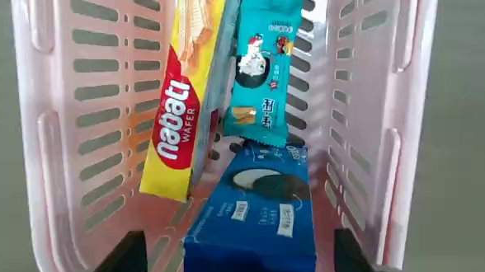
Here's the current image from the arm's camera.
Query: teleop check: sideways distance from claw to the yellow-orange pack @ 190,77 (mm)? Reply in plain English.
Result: The TCP must translate sideways to align with the yellow-orange pack @ 190,77, by 37mm to the left.
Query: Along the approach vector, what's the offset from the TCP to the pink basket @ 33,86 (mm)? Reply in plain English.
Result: The pink basket @ 33,86 lies ahead of the gripper tips, along the gripper axis, by 12mm.
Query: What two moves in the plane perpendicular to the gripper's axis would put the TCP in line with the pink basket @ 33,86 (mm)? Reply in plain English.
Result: To center the pink basket @ 33,86 on the tool axis, the gripper moves 107mm to the left and 71mm up.
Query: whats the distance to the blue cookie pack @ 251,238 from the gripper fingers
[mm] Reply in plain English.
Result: Measured from the fingertips, the blue cookie pack @ 251,238 is 14mm away.
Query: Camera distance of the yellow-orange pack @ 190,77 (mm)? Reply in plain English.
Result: The z-distance from the camera to the yellow-orange pack @ 190,77 is 206mm.
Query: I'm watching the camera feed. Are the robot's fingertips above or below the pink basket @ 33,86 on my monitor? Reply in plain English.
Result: In the image, the robot's fingertips are below the pink basket @ 33,86.
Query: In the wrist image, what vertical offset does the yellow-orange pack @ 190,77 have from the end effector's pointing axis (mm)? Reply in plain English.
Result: Viewed through the wrist-mounted camera, the yellow-orange pack @ 190,77 is displaced vertically from the gripper's boresight by 76mm up.
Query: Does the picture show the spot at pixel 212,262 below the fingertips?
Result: Yes.
